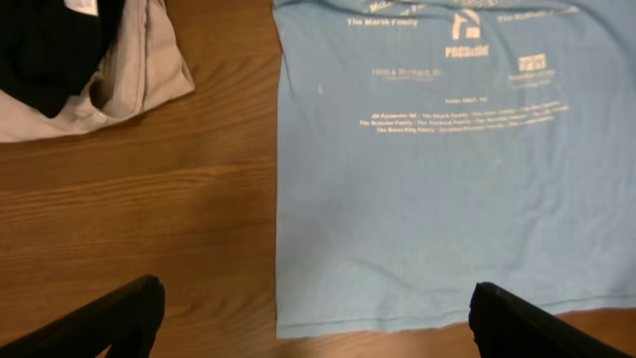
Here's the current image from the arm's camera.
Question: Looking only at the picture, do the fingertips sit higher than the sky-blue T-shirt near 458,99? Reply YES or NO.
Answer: NO

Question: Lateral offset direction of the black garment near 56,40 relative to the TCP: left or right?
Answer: Left

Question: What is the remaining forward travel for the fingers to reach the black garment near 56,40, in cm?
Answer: 23.4 centimetres

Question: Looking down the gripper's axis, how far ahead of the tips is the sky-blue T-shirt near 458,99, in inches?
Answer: 13.2 inches

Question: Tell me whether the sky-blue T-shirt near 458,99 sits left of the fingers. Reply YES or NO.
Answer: NO

